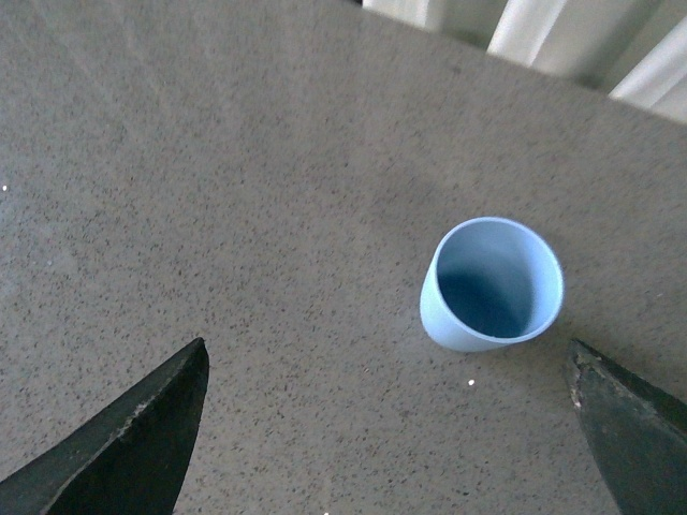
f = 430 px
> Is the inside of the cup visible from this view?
Yes, it is
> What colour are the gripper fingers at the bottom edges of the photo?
Black or dark grey
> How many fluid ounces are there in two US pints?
32 fluid ounces
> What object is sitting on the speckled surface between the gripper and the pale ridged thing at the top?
Cup
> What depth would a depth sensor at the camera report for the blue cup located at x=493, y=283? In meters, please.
0.322
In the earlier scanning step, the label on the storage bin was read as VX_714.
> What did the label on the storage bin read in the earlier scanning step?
The label on the storage bin read VX_714.
